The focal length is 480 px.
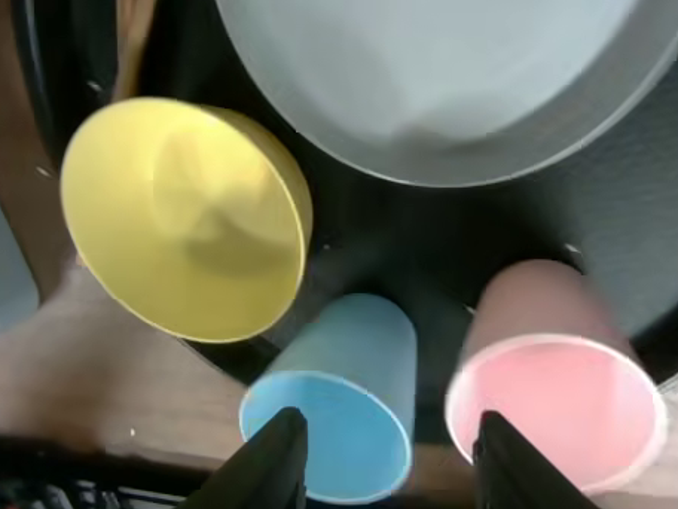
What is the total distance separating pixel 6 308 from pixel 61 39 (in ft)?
0.581

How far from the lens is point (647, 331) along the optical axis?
22.8 centimetres

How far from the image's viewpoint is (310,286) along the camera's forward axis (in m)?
0.277

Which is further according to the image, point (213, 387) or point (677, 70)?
point (213, 387)

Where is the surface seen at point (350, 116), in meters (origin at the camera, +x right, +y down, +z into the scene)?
(0.006, -0.064, 0.227)

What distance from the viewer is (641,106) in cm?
18.8

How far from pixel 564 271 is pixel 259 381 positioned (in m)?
0.145

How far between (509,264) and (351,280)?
8.5 centimetres

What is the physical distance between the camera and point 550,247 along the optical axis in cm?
22.6

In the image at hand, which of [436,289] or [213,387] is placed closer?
[436,289]

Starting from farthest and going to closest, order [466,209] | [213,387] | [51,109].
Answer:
1. [213,387]
2. [51,109]
3. [466,209]

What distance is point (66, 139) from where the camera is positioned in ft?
0.859

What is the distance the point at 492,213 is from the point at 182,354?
226 millimetres

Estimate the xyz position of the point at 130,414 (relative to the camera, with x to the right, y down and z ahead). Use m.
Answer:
(-0.157, 0.121, 0.381)

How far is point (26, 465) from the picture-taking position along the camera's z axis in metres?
0.429

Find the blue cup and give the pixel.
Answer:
[339,392]

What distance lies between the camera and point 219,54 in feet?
0.760

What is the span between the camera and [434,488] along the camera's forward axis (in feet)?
1.054
